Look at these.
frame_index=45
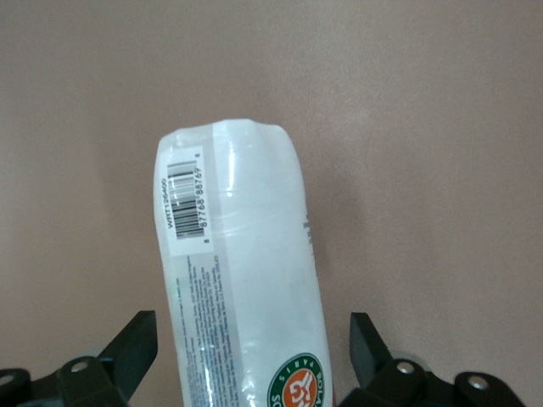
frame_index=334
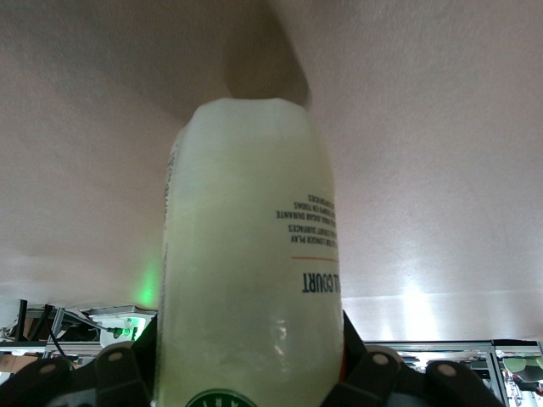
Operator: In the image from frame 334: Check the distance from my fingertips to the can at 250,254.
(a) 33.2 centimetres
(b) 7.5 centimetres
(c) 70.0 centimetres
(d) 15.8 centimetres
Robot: b
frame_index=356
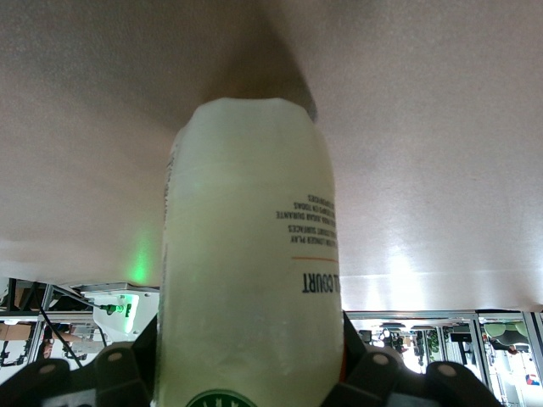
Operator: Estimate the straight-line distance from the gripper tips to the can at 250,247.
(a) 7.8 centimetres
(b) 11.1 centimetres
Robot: a
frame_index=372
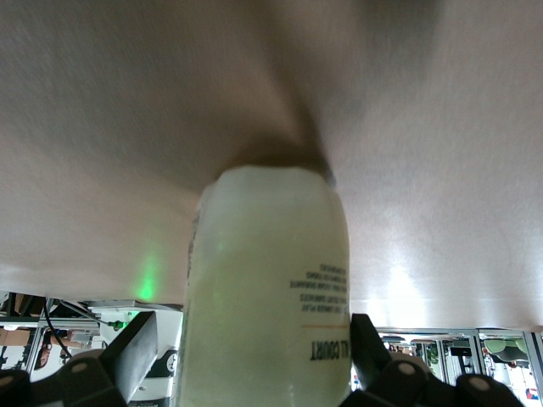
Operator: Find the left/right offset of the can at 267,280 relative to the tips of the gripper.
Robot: 0.8 centimetres right.
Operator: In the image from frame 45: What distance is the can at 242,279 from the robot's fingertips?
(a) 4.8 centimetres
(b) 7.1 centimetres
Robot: a
